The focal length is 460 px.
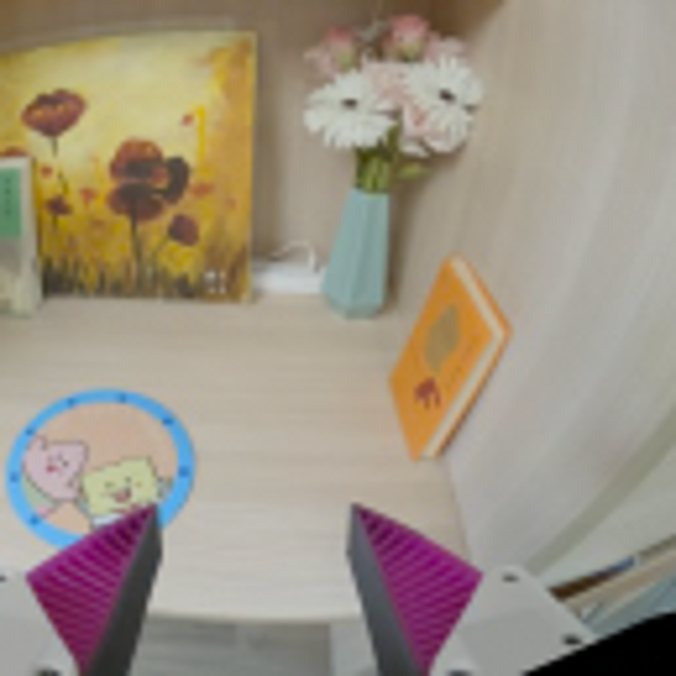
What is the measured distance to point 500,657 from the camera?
6.9 cm

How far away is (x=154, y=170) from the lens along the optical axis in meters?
0.566

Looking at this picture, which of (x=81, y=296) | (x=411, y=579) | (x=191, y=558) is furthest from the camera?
(x=81, y=296)

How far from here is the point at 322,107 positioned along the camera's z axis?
0.492 metres

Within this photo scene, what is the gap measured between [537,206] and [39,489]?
56.0cm

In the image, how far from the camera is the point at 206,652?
88.2 cm

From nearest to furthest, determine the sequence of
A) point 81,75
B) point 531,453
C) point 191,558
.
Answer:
point 531,453
point 191,558
point 81,75

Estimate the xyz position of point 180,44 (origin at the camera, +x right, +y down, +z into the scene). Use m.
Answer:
(-0.187, -0.388, 0.486)

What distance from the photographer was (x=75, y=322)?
0.603 meters

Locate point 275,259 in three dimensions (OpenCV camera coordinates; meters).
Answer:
(-0.101, -0.130, 0.747)

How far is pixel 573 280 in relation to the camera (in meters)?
0.312

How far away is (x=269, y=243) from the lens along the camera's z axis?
2.414 feet

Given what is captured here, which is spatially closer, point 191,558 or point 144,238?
point 191,558

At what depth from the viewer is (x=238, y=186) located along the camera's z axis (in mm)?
594

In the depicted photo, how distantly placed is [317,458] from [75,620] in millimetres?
440

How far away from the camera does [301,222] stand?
2.367 feet

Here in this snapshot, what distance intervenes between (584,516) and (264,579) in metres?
0.288

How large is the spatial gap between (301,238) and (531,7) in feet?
1.717

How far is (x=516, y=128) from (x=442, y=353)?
0.243m

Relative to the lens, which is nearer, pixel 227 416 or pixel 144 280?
pixel 227 416

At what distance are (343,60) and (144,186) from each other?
32.2 centimetres

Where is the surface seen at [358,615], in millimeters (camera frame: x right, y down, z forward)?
(32, 258, 373)
